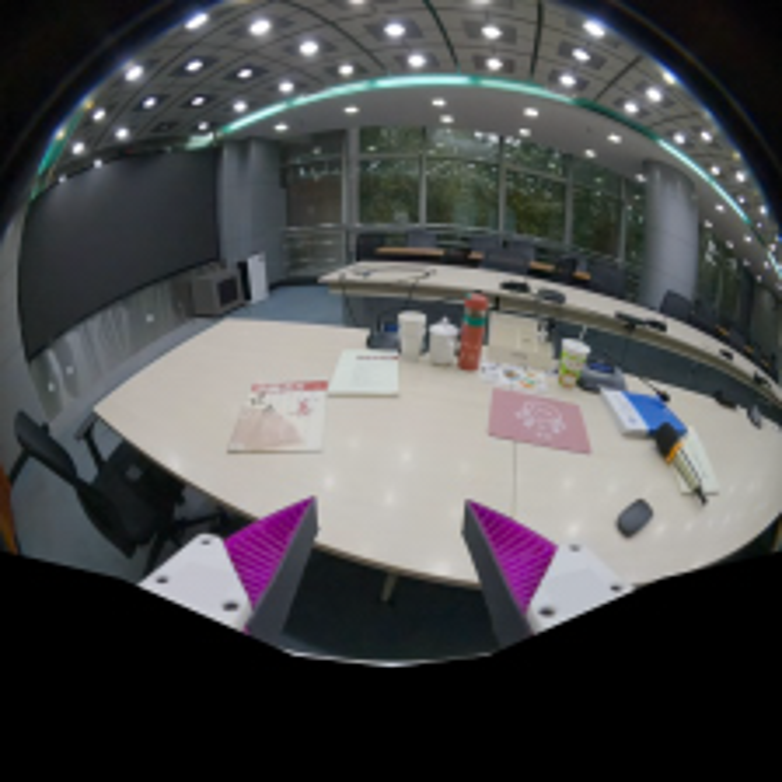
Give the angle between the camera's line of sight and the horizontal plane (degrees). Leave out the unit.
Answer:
32
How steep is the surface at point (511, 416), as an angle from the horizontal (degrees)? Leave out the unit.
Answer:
2
